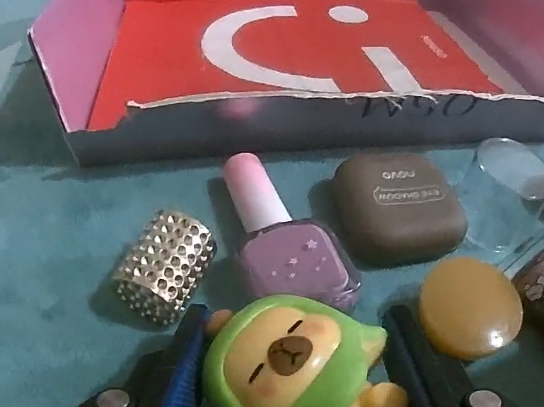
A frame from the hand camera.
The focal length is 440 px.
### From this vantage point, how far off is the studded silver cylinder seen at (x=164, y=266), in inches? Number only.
5.0

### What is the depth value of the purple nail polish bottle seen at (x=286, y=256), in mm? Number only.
139

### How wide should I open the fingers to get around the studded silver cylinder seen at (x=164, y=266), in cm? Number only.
2.4

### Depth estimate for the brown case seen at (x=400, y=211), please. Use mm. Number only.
160

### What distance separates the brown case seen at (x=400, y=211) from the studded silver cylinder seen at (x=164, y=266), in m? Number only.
0.086

